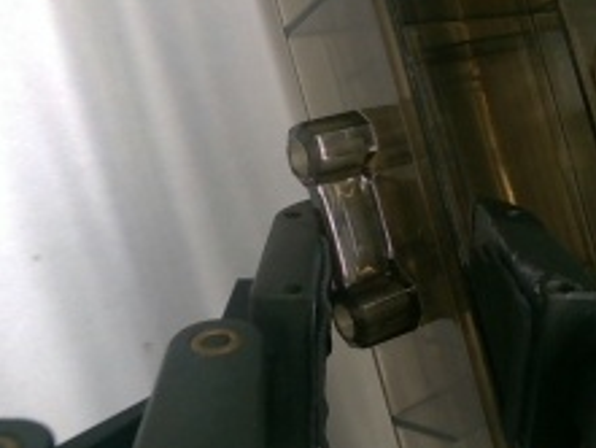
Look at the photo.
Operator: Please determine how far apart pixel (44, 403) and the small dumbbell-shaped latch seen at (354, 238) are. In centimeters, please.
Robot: ~7.6 centimetres
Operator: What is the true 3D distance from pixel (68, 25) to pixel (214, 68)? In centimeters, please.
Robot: ~3.2 centimetres
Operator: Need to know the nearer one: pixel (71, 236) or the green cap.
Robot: There isn't a green cap in this view.
